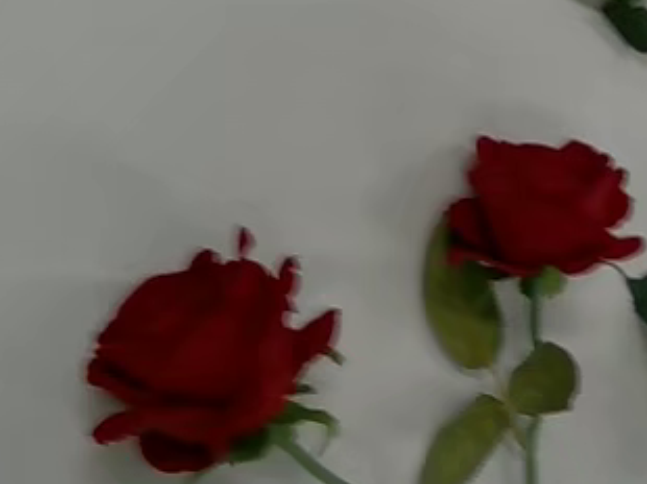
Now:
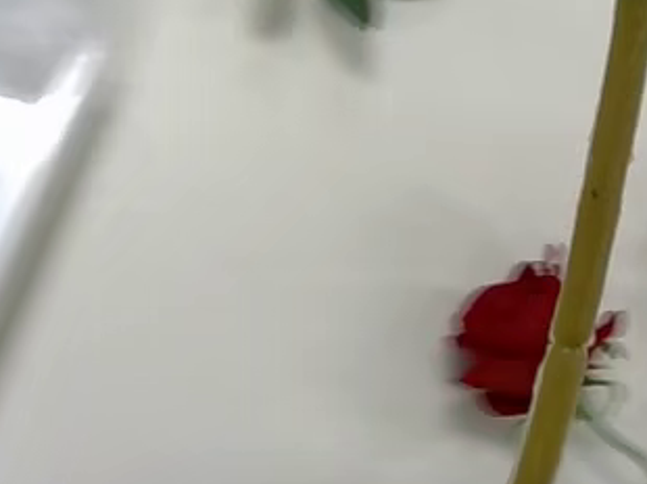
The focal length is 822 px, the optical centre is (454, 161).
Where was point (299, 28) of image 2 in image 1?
out of view
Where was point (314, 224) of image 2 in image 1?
out of view
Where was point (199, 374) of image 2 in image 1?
out of view
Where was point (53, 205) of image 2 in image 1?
out of view
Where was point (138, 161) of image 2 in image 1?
out of view
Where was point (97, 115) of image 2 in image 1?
out of view
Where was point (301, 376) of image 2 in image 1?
out of view
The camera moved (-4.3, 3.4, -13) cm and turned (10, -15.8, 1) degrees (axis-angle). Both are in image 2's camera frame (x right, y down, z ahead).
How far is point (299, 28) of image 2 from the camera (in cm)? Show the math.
Same point in image 1: out of view, so can't triangulate
Estimated depth ≈ 49.2 cm
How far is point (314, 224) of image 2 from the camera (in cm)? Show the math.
Same point in image 1: out of view, so can't triangulate
Estimated depth ≈ 44.9 cm
